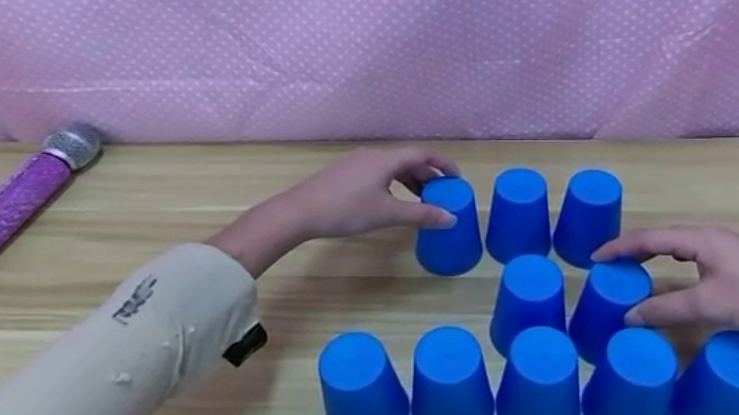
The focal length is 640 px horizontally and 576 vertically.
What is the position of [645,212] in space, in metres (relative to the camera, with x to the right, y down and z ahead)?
(0.254, 0.007, 0.581)

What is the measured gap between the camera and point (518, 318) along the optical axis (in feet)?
1.55

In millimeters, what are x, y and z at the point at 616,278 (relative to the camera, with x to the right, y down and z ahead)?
(176, 56, 460)

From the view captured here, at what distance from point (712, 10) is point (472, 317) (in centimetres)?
36.0

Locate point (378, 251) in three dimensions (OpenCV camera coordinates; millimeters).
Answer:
(10, 43, 604)

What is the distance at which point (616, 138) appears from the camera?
0.67m

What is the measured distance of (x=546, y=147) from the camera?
2.228 feet

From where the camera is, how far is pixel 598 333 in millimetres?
470

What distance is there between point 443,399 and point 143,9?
0.48 metres

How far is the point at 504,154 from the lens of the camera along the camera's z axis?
0.68 meters

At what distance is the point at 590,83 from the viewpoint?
620mm

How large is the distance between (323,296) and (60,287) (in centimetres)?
23.9

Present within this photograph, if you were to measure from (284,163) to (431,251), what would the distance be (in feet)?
0.76

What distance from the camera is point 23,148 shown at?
30.42 inches

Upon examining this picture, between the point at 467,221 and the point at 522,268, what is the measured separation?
8.9cm

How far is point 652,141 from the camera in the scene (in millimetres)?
665

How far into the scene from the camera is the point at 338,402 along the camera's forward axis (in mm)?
464
